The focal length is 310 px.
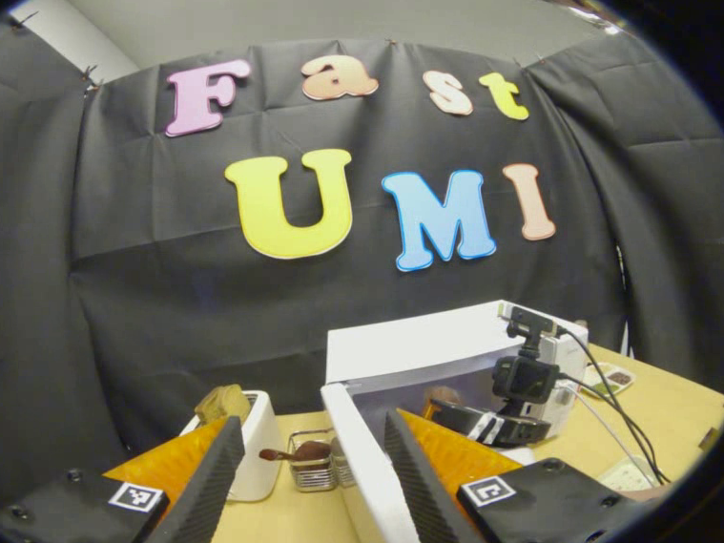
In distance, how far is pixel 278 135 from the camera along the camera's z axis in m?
0.80

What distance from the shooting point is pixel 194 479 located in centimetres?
6.9

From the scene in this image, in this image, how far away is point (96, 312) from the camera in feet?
1.83

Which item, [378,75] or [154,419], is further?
[378,75]

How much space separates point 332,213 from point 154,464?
2.566ft

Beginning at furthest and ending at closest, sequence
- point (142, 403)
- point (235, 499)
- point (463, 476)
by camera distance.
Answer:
point (142, 403), point (235, 499), point (463, 476)

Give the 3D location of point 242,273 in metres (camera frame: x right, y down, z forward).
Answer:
(-0.296, 0.004, 0.719)

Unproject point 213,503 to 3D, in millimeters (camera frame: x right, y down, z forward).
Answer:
(-49, 97, 70)

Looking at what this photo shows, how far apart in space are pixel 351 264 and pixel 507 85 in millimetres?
1219

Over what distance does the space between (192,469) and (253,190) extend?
0.78 metres

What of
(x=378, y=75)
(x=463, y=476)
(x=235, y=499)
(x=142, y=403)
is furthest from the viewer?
(x=378, y=75)

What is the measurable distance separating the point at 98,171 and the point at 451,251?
110.7cm

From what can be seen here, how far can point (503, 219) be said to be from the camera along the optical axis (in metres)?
0.96

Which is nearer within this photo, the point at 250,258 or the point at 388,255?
the point at 250,258

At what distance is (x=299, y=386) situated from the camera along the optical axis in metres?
0.74

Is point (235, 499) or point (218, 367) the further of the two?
point (218, 367)

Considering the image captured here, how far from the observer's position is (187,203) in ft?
2.27

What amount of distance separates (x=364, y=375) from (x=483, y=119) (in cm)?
111.0

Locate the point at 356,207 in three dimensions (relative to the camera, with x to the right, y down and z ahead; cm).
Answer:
(-1.2, -20.2, 83.5)

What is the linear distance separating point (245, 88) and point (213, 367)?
988 millimetres

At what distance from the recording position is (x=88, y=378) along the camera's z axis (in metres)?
0.49

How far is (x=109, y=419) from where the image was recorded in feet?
1.69

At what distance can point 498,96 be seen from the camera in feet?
3.31
